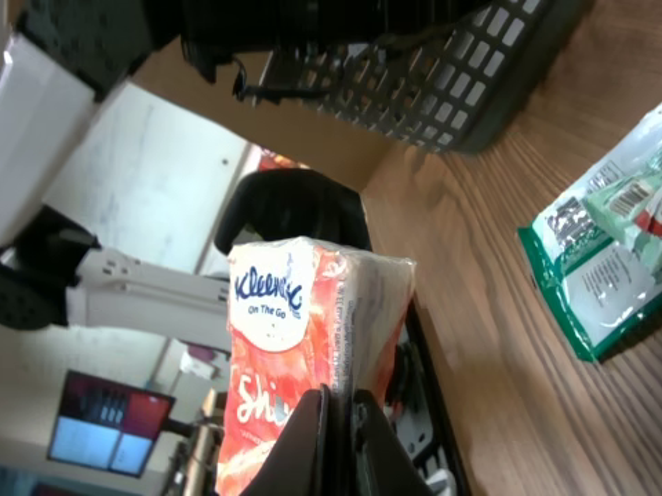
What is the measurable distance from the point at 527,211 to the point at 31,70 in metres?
0.411

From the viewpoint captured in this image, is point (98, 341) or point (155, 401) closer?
point (155, 401)

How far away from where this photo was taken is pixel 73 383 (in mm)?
1430

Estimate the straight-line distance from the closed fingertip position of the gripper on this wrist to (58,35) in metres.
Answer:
0.271

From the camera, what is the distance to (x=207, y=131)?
2.596m

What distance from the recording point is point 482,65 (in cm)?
49.3

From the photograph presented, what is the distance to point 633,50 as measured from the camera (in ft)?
1.234

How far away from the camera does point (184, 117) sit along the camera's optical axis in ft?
8.391

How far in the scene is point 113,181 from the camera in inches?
105.59

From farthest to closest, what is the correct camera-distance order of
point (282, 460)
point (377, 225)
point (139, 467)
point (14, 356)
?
point (14, 356) > point (139, 467) > point (377, 225) > point (282, 460)

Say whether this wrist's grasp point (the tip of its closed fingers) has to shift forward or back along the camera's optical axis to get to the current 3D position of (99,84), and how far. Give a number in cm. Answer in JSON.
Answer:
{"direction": "forward", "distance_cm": 17.9}

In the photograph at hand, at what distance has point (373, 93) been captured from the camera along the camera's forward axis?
500 mm

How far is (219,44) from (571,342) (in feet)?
0.999

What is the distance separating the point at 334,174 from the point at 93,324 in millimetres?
635

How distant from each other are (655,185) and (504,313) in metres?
0.176

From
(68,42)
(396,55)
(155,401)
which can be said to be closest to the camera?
(68,42)

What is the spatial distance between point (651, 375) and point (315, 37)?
0.289 meters

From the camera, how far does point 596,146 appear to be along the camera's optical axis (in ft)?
1.231

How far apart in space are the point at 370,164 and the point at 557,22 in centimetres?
48.9

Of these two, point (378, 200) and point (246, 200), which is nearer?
point (378, 200)

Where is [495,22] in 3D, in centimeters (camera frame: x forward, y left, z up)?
(47.3, -17.7, 24.2)

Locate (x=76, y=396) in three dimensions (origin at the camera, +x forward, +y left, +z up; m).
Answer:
(1.456, 0.823, -0.481)

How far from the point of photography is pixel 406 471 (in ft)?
0.199

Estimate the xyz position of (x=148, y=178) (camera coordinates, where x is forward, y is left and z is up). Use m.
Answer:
(2.688, 1.089, 0.416)

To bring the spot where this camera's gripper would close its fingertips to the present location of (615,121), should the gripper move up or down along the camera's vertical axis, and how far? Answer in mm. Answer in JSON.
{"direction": "up", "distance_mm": 140}

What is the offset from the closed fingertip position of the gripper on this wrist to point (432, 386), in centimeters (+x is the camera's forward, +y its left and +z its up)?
(36.0, -10.2, -10.7)
